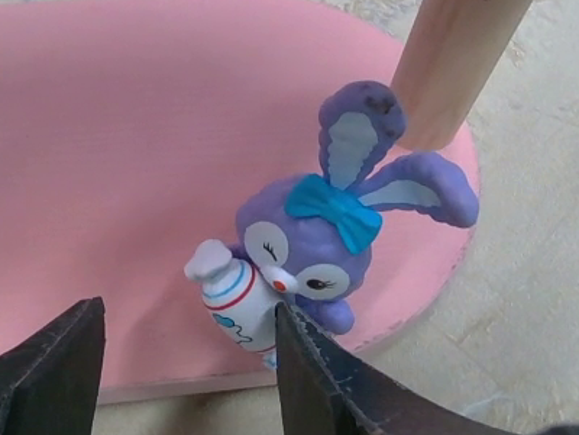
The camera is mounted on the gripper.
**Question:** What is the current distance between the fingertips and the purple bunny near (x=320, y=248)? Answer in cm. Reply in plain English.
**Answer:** The purple bunny near (x=320, y=248) is 4.0 centimetres away.

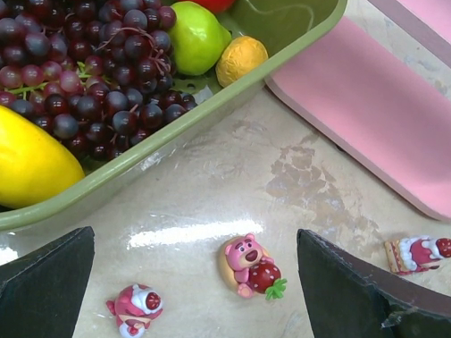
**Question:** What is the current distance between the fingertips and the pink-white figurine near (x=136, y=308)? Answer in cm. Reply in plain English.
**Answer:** The pink-white figurine near (x=136, y=308) is 16.3 centimetres away.

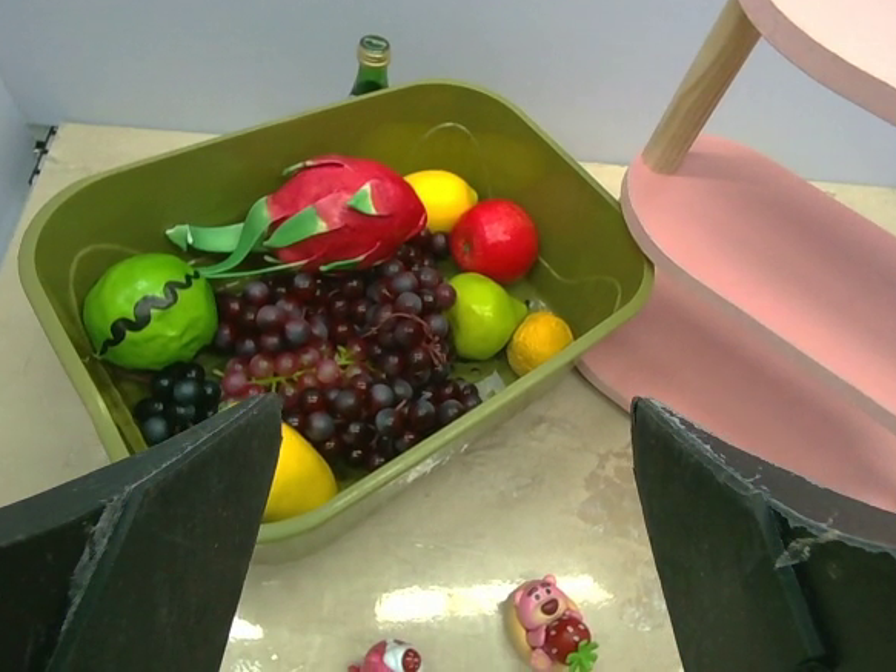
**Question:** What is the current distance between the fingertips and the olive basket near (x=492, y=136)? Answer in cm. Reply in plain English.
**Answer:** The olive basket near (x=492, y=136) is 43.8 centimetres away.

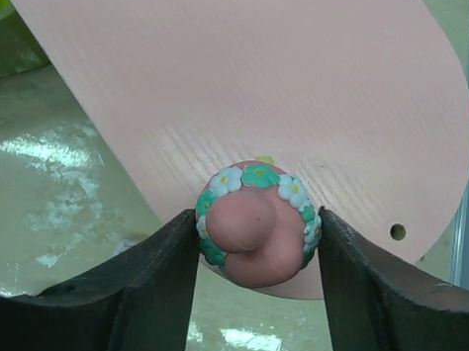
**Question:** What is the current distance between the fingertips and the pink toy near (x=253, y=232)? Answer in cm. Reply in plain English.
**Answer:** The pink toy near (x=253, y=232) is 2.8 centimetres away.

